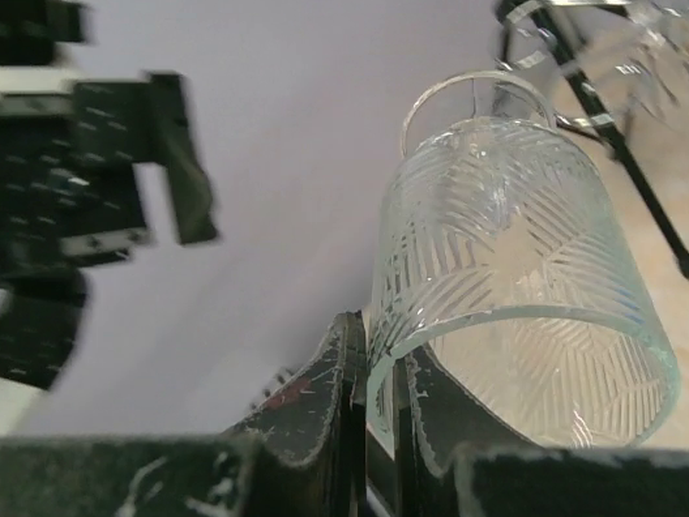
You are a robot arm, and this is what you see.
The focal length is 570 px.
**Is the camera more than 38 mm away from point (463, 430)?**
Yes

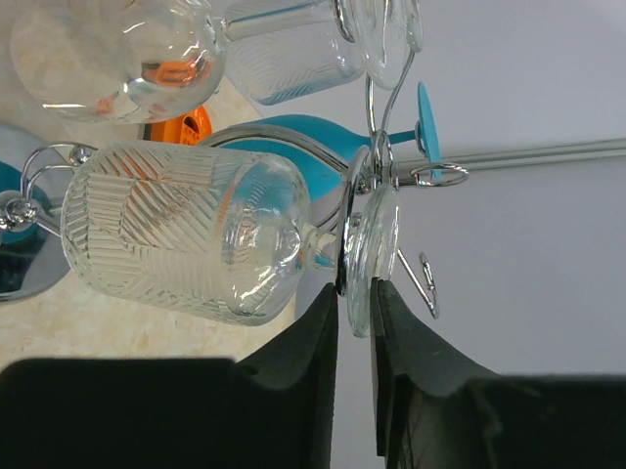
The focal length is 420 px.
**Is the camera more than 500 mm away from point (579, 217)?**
Yes

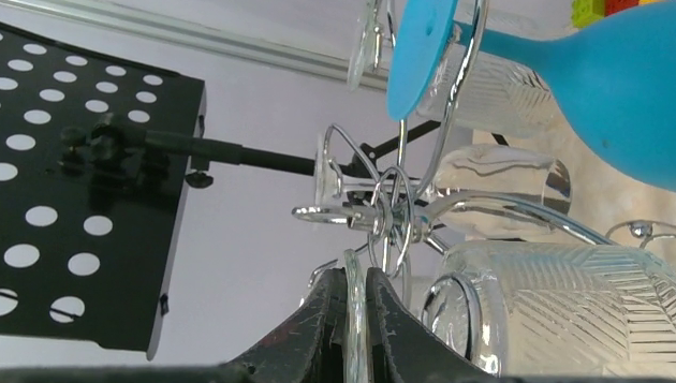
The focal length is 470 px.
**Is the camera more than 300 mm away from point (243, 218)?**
Yes

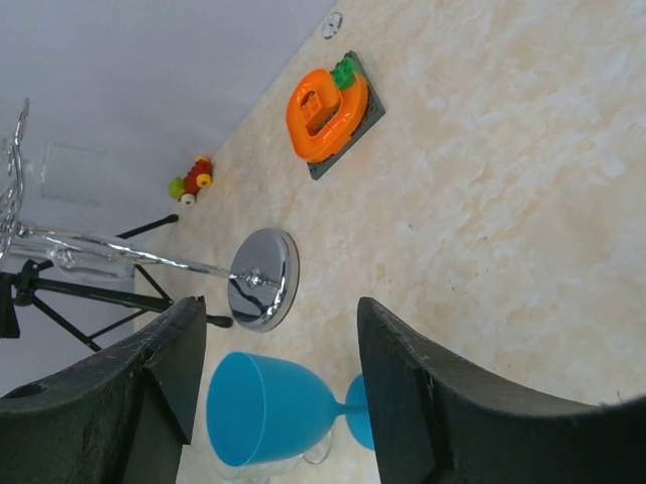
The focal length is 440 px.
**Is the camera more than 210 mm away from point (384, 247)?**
Yes

